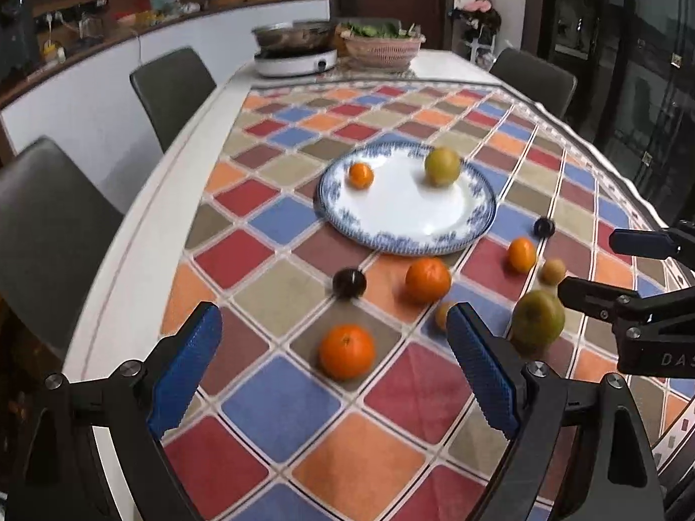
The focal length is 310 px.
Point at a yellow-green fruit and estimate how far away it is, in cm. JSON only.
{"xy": [442, 165], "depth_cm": 35.7}
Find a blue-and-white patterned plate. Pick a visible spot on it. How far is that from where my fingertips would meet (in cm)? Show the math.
Where the fingertips would meet: at (333, 302), depth ≈ 13.1 cm
Blue-and-white patterned plate: at (405, 217), depth ≈ 33.9 cm
Ahead = object depth - fingertip depth = 33.9 - 13.1 = 20.8 cm
Right of the fingertips ≈ 8.0 cm
Down from the fingertips ≈ -4.0 cm
Straight-line distance = sqrt(ahead^2 + right^2 + down^2) = sqrt(20.8^2 + 8.0^2 + (-4.0)^2) = 22.6 cm
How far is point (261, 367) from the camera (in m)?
0.220
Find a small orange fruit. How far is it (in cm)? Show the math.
Pixel: (427, 280)
Edge pixels: (428, 257), (428, 303)
Apparent span = 303 - 257 = 46 px
Physical span ≈ 3.8 cm
Depth = focal length * physical span / apparent span = 310 * 3.8 / 46 = 25.6 cm
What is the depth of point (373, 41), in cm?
71.0
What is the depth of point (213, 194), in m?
0.394
